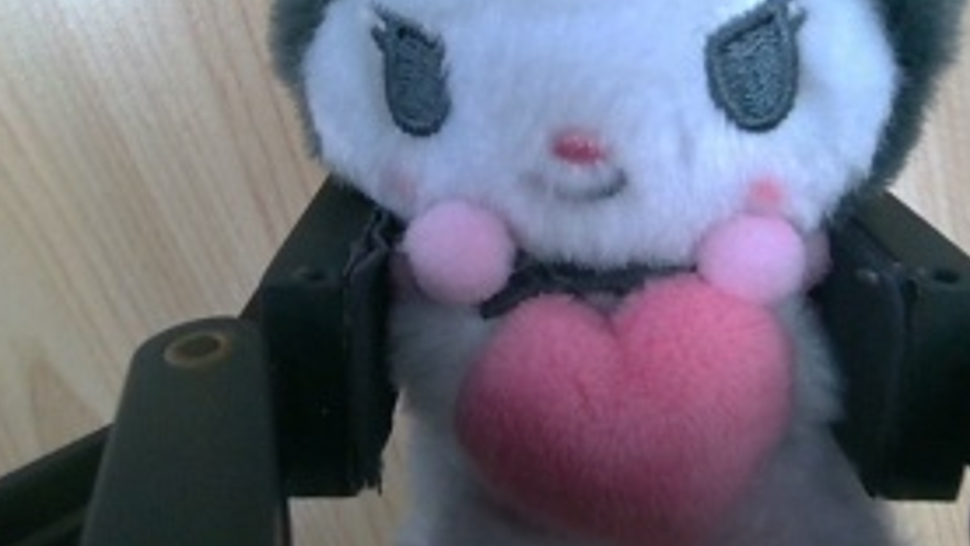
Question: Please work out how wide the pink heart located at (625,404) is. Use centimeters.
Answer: 2.5

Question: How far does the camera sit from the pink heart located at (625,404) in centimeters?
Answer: 6.4

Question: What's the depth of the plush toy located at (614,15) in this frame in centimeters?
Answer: 6.5

